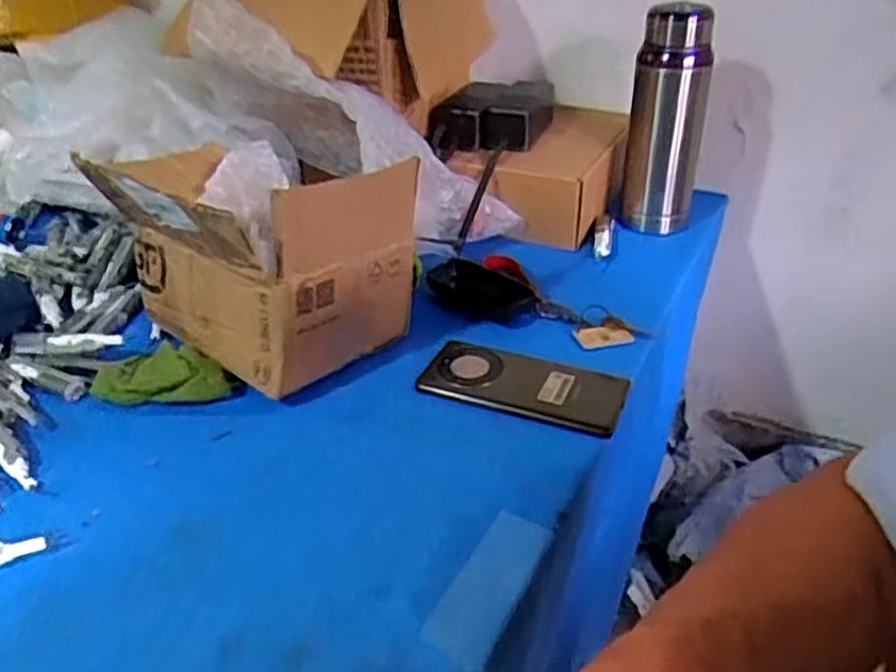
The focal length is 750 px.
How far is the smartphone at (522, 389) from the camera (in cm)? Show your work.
Edge pixels: (429, 363), (621, 411)
Real size across the line of sight ≈ 16.4 cm
Size in pixels = √((621 − 429)² + (411 − 363)²) = 198 px
Depth = focal length × real size ÷ size in pixels = 750 × 16.4 ÷ 198 = 62.1 cm
